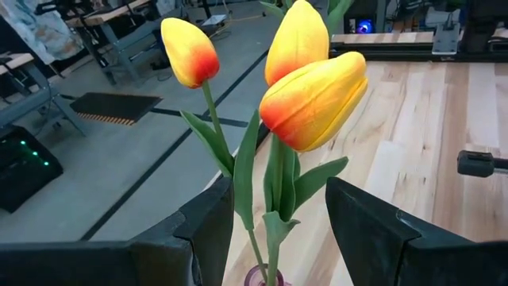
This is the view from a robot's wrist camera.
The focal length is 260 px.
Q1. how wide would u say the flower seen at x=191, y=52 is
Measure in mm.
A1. About 28mm.

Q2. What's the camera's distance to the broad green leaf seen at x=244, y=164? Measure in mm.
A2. About 185mm.

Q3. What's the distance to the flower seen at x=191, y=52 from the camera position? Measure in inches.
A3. About 6.2in.

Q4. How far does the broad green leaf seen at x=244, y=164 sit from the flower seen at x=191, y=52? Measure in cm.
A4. About 8.1cm.

